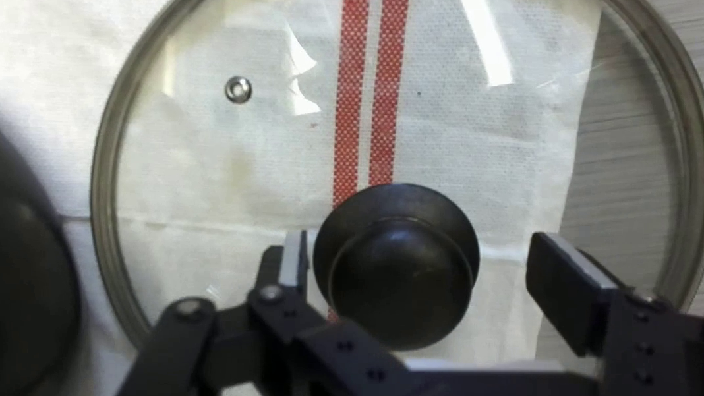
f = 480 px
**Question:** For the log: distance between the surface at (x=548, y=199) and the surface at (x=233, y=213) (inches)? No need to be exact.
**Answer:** 5 in

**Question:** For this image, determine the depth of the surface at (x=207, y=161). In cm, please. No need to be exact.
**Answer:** 20 cm

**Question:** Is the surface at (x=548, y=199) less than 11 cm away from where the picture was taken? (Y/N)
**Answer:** N

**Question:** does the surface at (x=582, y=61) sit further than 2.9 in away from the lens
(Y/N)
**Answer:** Y

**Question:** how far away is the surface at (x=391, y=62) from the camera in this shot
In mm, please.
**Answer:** 187 mm

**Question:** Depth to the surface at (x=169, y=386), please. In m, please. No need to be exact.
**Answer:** 0.09 m

